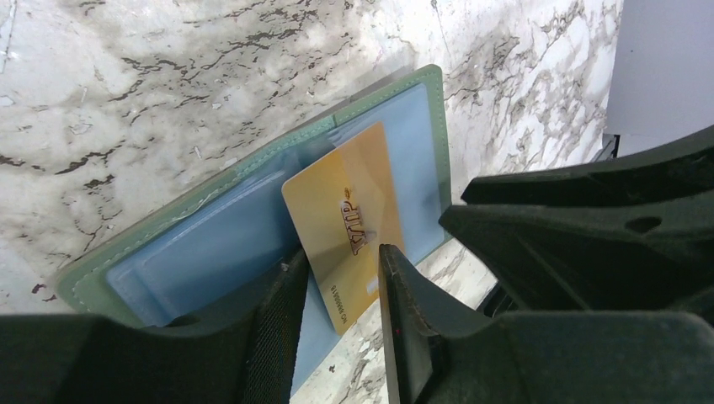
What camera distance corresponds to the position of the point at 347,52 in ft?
0.489

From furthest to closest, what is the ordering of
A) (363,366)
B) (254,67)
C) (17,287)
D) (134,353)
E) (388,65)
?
(363,366), (388,65), (254,67), (17,287), (134,353)

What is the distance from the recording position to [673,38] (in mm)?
441

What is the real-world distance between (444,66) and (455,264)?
0.461ft

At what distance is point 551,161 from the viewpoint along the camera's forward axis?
1.233 feet

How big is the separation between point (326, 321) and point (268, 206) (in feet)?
0.216

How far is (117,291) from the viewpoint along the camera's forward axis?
4.02 inches

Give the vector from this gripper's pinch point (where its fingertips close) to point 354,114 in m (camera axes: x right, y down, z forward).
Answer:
(0.005, -0.057, 0.001)

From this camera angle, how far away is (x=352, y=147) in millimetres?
140

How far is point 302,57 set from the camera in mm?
135

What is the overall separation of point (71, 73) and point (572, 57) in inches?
15.52

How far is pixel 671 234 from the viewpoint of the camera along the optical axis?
0.107m

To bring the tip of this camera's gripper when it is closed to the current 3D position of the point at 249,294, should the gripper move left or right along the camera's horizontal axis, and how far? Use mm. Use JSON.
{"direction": "left", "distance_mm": 21}

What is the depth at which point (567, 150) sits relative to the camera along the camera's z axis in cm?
41.0

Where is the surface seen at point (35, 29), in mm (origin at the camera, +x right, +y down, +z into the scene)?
(-74, -41, 83)

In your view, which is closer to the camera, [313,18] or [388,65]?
[313,18]

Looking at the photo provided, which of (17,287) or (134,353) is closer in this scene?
(134,353)

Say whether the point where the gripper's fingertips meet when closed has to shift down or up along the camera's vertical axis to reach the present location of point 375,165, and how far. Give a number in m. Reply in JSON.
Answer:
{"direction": "up", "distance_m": 0.036}

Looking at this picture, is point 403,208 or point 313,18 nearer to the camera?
point 313,18

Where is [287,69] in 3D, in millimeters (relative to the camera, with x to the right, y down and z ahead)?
(-26, -49, 131)

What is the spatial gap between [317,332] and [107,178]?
10.2 cm

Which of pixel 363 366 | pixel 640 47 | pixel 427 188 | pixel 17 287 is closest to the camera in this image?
pixel 17 287

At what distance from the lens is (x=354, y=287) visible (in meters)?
0.164

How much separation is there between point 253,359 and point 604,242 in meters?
0.122

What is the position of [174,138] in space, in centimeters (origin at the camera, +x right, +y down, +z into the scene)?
(-5.6, -2.1, 10.9)

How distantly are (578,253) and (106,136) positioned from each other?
0.525 feet

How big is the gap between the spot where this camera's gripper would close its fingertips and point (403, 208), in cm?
4.6
